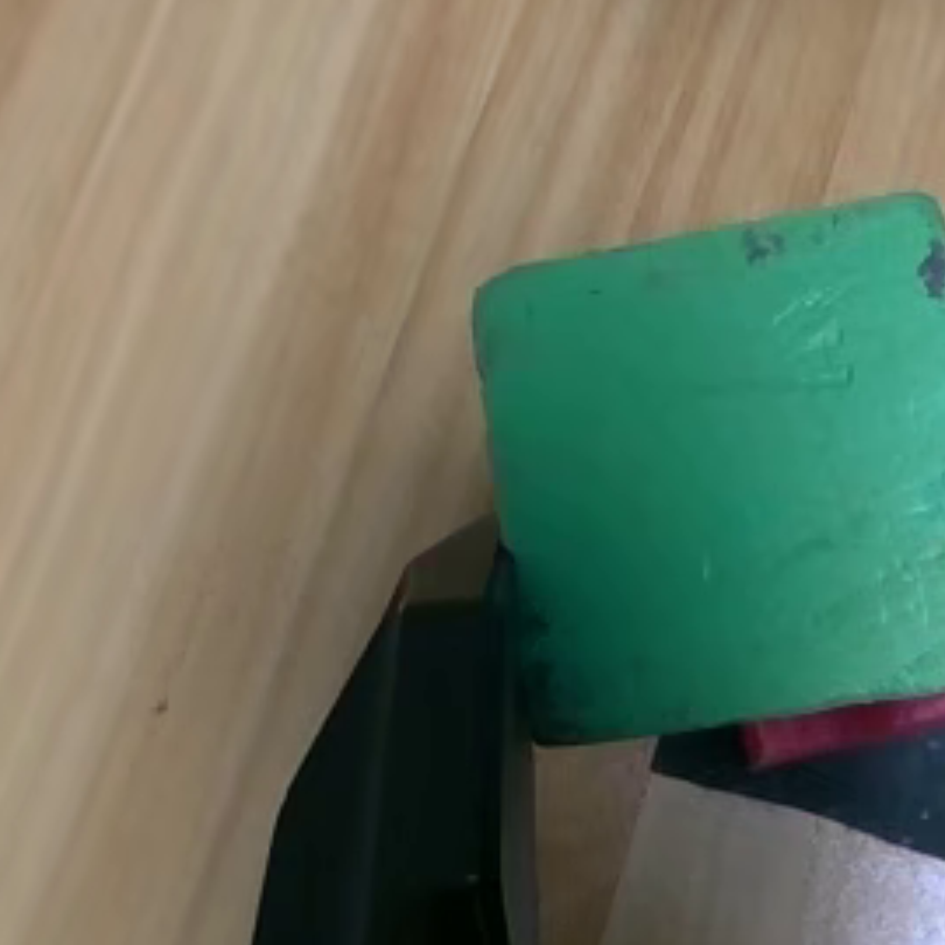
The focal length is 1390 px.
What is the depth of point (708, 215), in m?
0.220
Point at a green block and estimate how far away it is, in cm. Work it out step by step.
Position in the image: (750, 467)
Edges: (705, 233), (787, 716)
Span in pixels = √((787 - 705)² + (716 - 233)²) = 490 px
Physical span ≈ 4.2 cm
Depth = focal length × physical span / span in pixels = 1390 × 4.2 / 490 = 11.9 cm
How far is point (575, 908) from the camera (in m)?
0.194
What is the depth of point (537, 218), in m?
0.220
